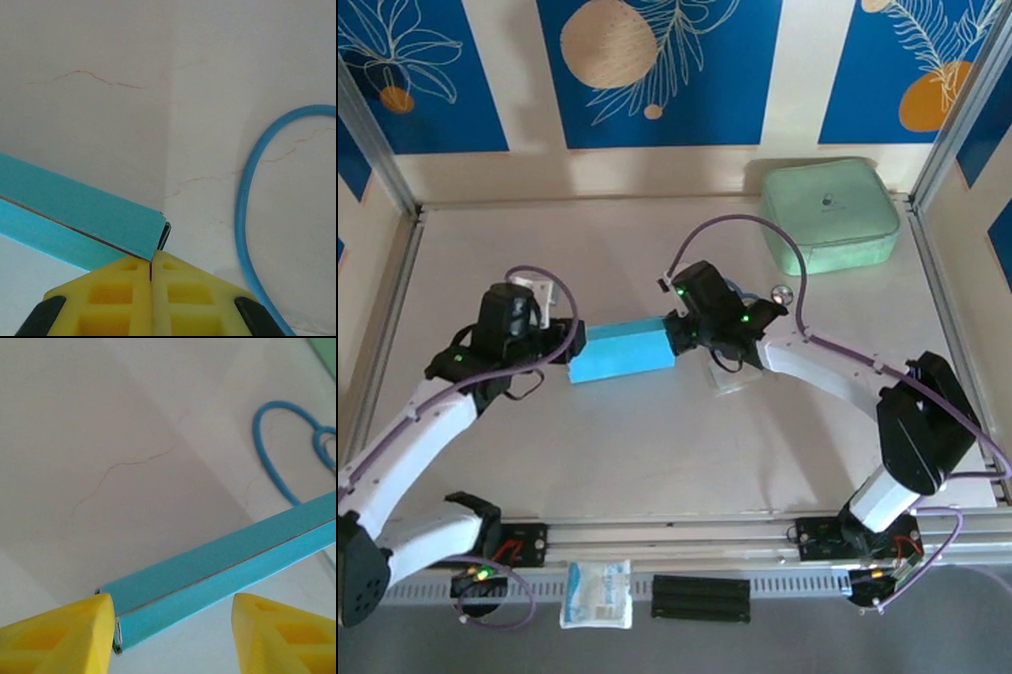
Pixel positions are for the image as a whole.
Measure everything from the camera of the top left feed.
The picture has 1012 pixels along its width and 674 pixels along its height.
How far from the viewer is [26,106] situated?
0.260m

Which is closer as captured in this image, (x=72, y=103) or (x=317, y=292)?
(x=317, y=292)

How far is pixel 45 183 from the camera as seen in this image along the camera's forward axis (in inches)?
4.09

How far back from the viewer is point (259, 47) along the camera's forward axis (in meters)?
0.278

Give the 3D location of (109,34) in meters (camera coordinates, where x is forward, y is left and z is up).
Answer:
(0.283, 0.062, 0.140)

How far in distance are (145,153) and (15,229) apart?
15.6 centimetres

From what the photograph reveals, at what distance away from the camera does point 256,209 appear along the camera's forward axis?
23.4 cm

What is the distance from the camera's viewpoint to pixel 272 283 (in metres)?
0.218

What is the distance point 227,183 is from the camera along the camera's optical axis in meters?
0.240

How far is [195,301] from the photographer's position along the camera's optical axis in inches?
2.89

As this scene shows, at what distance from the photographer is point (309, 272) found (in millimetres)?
220

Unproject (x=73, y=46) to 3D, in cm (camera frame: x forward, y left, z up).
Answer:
(27.9, 9.8, 12.7)

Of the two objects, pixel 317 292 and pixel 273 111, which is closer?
pixel 317 292

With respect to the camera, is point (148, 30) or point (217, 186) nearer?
point (217, 186)

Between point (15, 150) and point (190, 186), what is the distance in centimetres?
16.6

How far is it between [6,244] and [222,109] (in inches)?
8.88

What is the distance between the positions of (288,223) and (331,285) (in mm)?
53
